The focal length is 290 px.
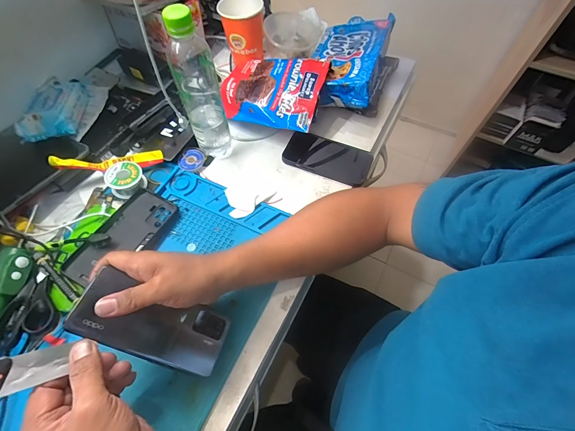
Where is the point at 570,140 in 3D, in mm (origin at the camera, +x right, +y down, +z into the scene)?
(799, -211, 830)

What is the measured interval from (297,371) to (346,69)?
0.964 m

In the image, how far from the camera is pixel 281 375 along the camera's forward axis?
3.367 ft

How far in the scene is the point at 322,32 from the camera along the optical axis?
2.140 feet

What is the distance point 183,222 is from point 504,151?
3.800ft

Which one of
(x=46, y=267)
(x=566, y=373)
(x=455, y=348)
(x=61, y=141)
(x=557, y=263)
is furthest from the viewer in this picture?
(x=61, y=141)

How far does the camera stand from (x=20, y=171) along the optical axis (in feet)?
1.821

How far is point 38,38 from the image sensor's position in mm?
541

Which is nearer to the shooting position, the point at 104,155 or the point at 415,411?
the point at 415,411

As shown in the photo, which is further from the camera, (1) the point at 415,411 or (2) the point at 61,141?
(2) the point at 61,141

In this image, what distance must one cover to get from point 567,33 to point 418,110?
759 millimetres

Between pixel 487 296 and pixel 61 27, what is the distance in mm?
797

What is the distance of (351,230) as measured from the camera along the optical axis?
0.375 meters

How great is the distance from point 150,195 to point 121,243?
8.6 cm

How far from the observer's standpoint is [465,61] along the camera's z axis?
1189mm

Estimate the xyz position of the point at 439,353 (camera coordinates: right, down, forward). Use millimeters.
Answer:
(147, 134, 284)

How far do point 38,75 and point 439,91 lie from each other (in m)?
1.418

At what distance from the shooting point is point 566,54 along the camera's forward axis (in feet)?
2.511

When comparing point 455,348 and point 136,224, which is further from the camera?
point 136,224

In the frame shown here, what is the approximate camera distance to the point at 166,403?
0.341 m

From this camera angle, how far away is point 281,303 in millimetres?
400

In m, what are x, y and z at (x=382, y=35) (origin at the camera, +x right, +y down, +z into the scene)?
(0.185, -0.350, 0.570)

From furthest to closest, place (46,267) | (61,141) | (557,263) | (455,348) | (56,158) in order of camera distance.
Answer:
1. (61,141)
2. (56,158)
3. (46,267)
4. (455,348)
5. (557,263)
